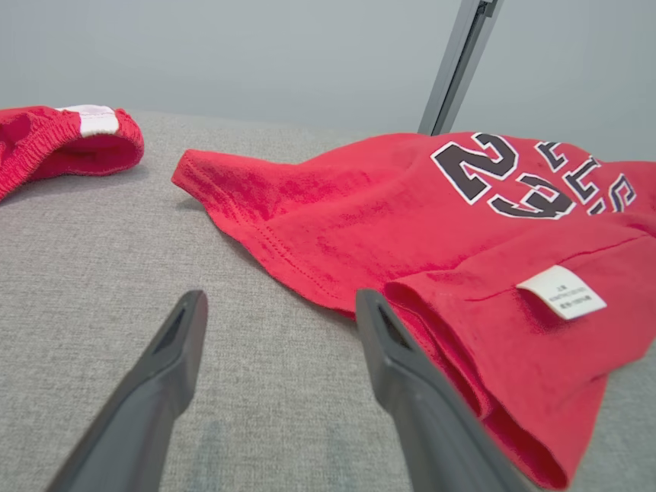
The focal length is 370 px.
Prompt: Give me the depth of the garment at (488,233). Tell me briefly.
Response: The depth is 232 mm.

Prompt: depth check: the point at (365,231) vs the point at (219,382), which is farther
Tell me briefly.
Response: The point at (365,231) is further.

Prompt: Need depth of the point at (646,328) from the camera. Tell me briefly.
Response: 202 mm or so.

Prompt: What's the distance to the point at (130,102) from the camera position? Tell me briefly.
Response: Looks like 628 mm.

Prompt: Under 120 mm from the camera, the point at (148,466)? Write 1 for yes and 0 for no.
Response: 1

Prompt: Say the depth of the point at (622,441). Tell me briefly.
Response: The camera is 167 mm from the point at (622,441).

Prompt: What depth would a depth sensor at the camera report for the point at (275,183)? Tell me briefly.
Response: Roughly 223 mm.

